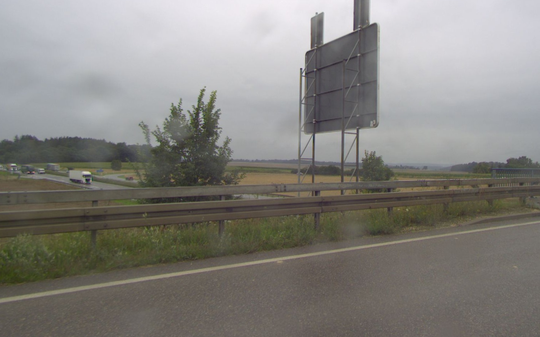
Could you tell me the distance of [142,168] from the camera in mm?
14126

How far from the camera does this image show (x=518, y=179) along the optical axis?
37.0 feet

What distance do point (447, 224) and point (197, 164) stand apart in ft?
29.4

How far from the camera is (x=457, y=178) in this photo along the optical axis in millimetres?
9607

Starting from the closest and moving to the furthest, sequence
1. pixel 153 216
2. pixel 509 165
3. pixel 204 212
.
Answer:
1. pixel 153 216
2. pixel 204 212
3. pixel 509 165

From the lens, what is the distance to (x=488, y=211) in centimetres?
941

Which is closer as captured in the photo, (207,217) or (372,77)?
(207,217)

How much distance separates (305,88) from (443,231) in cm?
565

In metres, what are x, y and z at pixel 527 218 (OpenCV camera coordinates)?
(6.23, 1.16, 9.04)

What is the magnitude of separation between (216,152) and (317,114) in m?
6.98

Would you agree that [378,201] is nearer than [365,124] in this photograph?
Yes

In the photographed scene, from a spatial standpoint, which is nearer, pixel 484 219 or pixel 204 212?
pixel 204 212

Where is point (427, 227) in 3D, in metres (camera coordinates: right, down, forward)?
(3.22, 1.16, 7.74)

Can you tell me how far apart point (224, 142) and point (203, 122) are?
6.47 ft

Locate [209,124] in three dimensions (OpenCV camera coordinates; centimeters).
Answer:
(-237, -165, 1492)

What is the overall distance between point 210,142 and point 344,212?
22.5 ft

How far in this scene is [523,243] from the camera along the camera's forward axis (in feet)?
21.2

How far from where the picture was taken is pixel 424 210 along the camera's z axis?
8273mm

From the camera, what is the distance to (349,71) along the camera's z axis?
961 centimetres

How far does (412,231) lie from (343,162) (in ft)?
7.91

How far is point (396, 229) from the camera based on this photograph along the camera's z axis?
757 centimetres

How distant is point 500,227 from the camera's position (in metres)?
7.83

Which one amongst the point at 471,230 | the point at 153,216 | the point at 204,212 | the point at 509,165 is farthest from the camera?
the point at 509,165
